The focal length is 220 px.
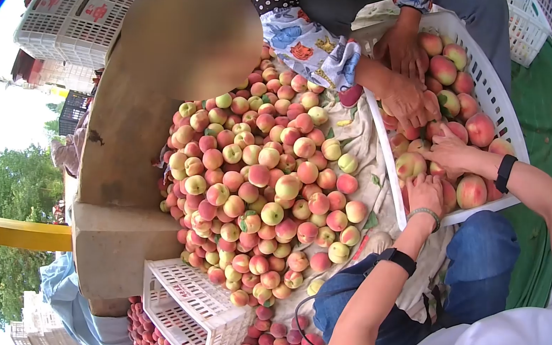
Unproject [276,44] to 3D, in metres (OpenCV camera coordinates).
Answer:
(0.000, -0.235, 0.349)

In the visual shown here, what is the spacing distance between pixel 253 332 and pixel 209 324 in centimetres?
26.0

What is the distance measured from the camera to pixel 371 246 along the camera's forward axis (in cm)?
62.7

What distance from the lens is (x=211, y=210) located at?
2.251ft

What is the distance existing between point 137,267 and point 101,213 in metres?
0.329

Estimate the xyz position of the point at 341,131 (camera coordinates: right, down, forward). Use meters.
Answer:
(0.237, -0.151, 0.762)

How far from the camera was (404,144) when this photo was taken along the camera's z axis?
497mm

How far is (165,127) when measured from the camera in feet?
3.466

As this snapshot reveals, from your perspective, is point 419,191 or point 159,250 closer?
point 419,191

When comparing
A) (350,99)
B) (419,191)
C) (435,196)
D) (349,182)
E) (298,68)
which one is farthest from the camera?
(350,99)

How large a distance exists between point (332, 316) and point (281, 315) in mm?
644

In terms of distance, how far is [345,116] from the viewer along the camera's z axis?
0.761m

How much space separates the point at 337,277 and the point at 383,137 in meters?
0.286

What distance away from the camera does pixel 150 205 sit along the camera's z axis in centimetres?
112.9

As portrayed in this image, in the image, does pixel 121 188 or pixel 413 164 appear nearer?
pixel 413 164

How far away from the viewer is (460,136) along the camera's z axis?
336 millimetres

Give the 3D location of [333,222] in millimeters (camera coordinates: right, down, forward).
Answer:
(179, 156, 649)

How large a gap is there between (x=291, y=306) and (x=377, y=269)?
2.192 ft

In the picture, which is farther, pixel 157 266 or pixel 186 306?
pixel 157 266

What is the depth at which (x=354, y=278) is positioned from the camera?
12.58 inches

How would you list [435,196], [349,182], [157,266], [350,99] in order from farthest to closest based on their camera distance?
[157,266] > [350,99] > [349,182] > [435,196]

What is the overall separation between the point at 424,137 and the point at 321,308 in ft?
1.474

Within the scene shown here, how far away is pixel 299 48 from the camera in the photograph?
33.7cm
